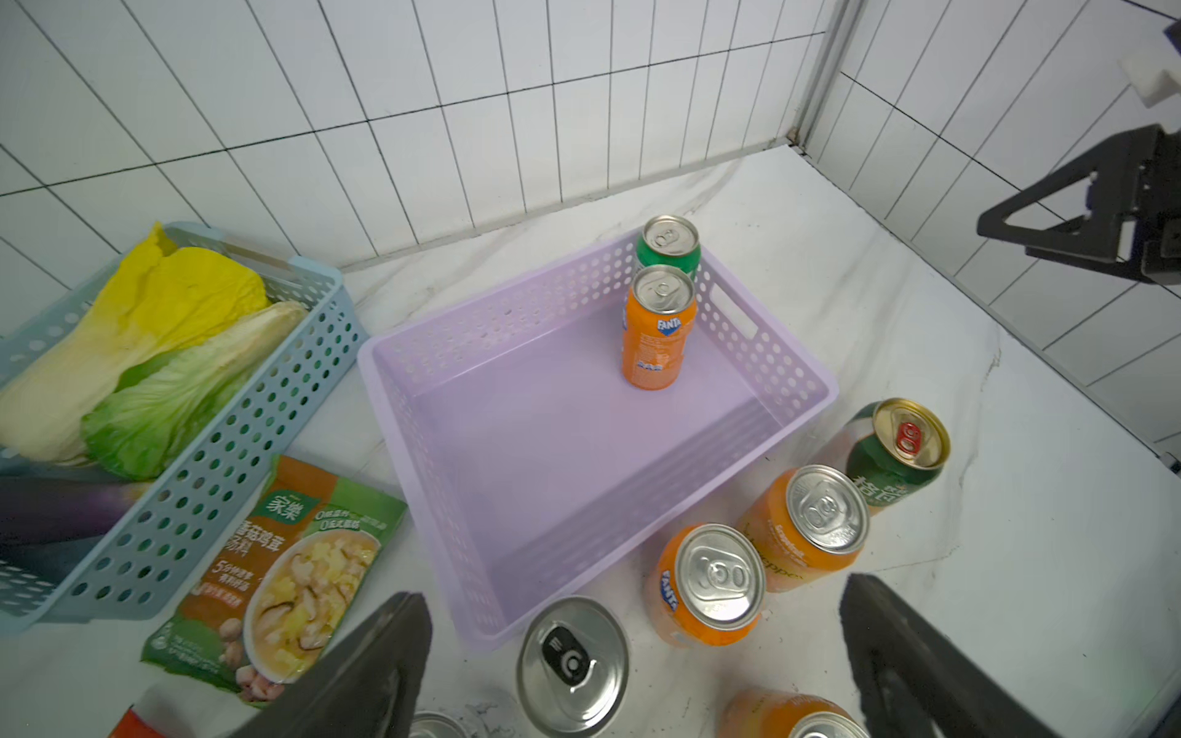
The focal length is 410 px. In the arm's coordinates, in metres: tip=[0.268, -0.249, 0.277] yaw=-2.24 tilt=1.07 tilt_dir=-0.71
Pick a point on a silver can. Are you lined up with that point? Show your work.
Silver can: at (572, 658)
Going straight down, the gripper lands at: (591, 639)
Gap right in the picture ≈ -0.009 m
Gap up in the picture ≈ -0.007 m
Picture right, in the arm's axes = (cos(yaw), sin(yaw)) = (cos(-2.24), sin(-2.24)) = (-0.620, -0.784)
Picture up, in the arm's axes = (-sin(yaw), cos(yaw)) = (0.784, -0.620)
Move = gap right × picture right + gap up × picture up = -0.009 × (-0.620, -0.784) + (-0.007) × (0.784, -0.620) = (0.000, 0.011) m
Goal = tip + move = (0.268, -0.249) + (0.000, 0.011) = (0.268, -0.238) m
Distance to move = √(0.000² + 0.011²) = 0.011 m
Lined up (within 0.02 m)? 0.011 < 0.02, so yes
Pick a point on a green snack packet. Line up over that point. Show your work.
Green snack packet: at (288, 568)
Going straight down, the gripper lands at: (591, 639)
Gap right in the picture ≈ -0.234 m
Gap up in the picture ≈ 0.051 m
Picture right, in the arm's axes = (cos(yaw), sin(yaw)) = (cos(-2.24), sin(-2.24)) = (-0.620, -0.784)
Picture up, in the arm's axes = (-sin(yaw), cos(yaw)) = (0.784, -0.620)
Move = gap right × picture right + gap up × picture up = -0.234 × (-0.620, -0.784) + 0.051 × (0.784, -0.620) = (0.185, 0.152) m
Goal = tip + move = (0.268, -0.249) + (0.185, 0.152) = (0.453, -0.097) m
Distance to move = √(0.185² + 0.152²) = 0.239 m
Lined up to begin with (within 0.02 m)? 0.239 ≥ 0.02, so no
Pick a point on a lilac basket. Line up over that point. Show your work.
Lilac basket: at (767, 358)
Going straight down, the gripper lands at: (591, 639)
Gap right in the picture ≈ 0.166 m
Gap up in the picture ≈ 0.222 m
Picture right, in the arm's axes = (cos(yaw), sin(yaw)) = (cos(-2.24), sin(-2.24)) = (-0.620, -0.784)
Picture up, in the arm's axes = (-sin(yaw), cos(yaw)) = (0.784, -0.620)
Move = gap right × picture right + gap up × picture up = 0.166 × (-0.620, -0.784) + 0.222 × (0.784, -0.620) = (0.071, -0.268) m
Goal = tip + move = (0.268, -0.249) + (0.071, -0.268) = (0.339, -0.517) m
Distance to move = √(0.071² + (-0.268)²) = 0.277 m
Lined up to begin with (within 0.02 m)? 0.277 ≥ 0.02, so no
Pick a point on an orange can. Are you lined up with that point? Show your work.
Orange can: at (658, 331)
Going straight down, the gripper lands at: (591, 639)
Gap right in the picture ≈ 0.053 m
Gap up in the picture ≈ 0.212 m
Picture right, in the arm's axes = (cos(yaw), sin(yaw)) = (cos(-2.24), sin(-2.24)) = (-0.620, -0.784)
Picture up, in the arm's axes = (-sin(yaw), cos(yaw)) = (0.784, -0.620)
Move = gap right × picture right + gap up × picture up = 0.053 × (-0.620, -0.784) + 0.212 × (0.784, -0.620) = (0.133, -0.173) m
Goal = tip + move = (0.268, -0.249) + (0.133, -0.173) = (0.401, -0.422) m
Distance to move = √(0.133² + (-0.173)²) = 0.218 m
Lined up (within 0.02 m)? 0.218 ≥ 0.02, so no
